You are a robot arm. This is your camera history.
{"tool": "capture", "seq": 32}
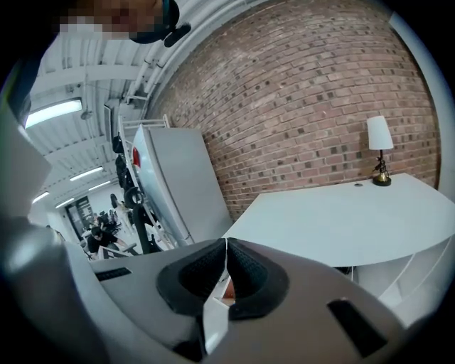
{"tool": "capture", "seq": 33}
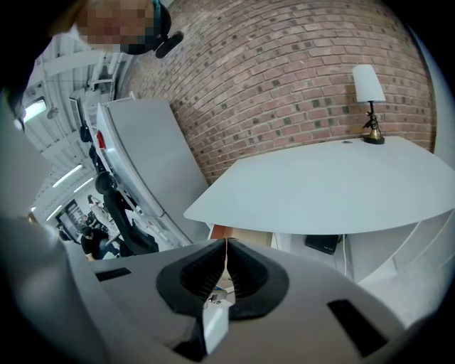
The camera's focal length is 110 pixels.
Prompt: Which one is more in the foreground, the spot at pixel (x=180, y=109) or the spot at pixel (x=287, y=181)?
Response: the spot at pixel (x=287, y=181)

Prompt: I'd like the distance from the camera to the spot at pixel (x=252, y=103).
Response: 57.4cm

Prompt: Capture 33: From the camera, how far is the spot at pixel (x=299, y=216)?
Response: 21.6cm

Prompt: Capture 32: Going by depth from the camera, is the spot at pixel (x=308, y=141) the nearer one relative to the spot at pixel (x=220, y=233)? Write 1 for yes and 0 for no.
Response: 1

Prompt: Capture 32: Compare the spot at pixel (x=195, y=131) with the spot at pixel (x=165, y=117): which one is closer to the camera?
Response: the spot at pixel (x=195, y=131)

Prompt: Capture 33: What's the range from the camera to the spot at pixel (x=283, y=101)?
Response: 49.8cm

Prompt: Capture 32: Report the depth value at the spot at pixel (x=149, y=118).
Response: 159.7cm

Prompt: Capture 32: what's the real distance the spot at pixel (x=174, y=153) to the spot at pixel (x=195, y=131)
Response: 33.5cm

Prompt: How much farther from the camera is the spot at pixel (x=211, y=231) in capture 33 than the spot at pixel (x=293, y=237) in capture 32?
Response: 12.4cm

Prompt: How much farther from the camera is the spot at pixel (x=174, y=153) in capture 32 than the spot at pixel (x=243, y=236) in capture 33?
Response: 24.6cm

